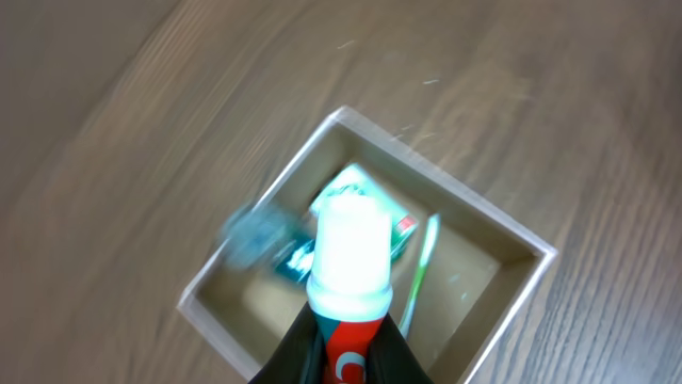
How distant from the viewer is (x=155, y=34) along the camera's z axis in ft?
1.493

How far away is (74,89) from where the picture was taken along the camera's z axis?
44.5 cm

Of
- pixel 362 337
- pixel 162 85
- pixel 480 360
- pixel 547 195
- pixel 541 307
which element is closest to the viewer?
pixel 362 337

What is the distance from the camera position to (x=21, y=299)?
380 millimetres

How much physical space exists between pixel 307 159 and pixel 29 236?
0.369 metres

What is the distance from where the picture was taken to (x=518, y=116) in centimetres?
35.7

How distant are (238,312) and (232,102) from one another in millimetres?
239

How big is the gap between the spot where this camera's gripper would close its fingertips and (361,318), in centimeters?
2.5

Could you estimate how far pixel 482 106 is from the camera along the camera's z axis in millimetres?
365

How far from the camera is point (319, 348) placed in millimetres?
73

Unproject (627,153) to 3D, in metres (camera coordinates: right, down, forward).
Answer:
(0.276, -0.039, 0.332)

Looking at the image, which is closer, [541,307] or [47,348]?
[541,307]

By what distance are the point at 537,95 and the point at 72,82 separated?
1.859 ft

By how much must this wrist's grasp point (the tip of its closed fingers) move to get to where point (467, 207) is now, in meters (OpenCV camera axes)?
(0.092, -0.023, 0.157)

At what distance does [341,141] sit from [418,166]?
0.086 m

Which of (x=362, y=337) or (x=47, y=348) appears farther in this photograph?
(x=47, y=348)

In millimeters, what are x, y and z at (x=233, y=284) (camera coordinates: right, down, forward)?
(-97, 82, 311)

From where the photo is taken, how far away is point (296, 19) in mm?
429

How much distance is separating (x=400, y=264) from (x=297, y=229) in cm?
10.4

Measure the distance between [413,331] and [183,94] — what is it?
14.76 inches

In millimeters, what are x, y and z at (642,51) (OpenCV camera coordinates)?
(311, -147, 356)

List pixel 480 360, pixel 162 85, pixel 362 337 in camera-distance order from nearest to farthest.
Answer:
pixel 362 337
pixel 480 360
pixel 162 85

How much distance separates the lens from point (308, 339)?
0.227ft

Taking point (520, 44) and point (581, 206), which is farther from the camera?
point (520, 44)

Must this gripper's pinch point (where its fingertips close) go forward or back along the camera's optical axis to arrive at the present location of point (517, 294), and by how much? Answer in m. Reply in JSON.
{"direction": "forward", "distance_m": 0.129}

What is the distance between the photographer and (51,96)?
44.8 cm

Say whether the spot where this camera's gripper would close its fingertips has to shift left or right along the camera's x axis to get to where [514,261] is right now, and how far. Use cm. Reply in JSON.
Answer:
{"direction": "right", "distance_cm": 14.3}
